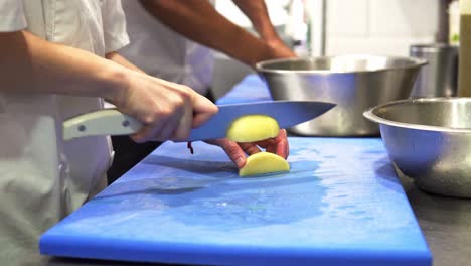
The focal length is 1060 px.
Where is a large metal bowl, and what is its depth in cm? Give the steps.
Location: (340, 89)
Opposite edges: (270, 91), (411, 87)
Span in the image = sqrt((411 - 270)**2 + (91 - 87)**2) = 141 px
Real span ~ 25.0 cm
Distance from the camera = focal length * real span / span in the image = 1060 * 25.0 / 141 = 187.9 cm
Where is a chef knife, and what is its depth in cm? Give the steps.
Location: (203, 131)
Opposite edges: (62, 131), (334, 105)
Span in the image = sqrt((334 - 62)**2 + (131 - 105)**2) = 273 px
Real span ~ 41.1 cm
Distance from the camera = focal length * real span / span in the image = 1060 * 41.1 / 273 = 159.6 cm
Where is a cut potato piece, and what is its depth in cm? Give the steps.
Location: (253, 128)
Opposite edges: (227, 131), (278, 126)
Span in the image = sqrt((278 - 227)**2 + (131 - 126)**2) = 51 px
Real span ~ 7.7 cm
Distance from the camera = focal length * real span / span in the image = 1060 * 7.7 / 51 = 160.0 cm
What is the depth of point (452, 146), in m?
1.48
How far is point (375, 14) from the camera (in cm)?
275.1
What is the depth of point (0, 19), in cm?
144.3
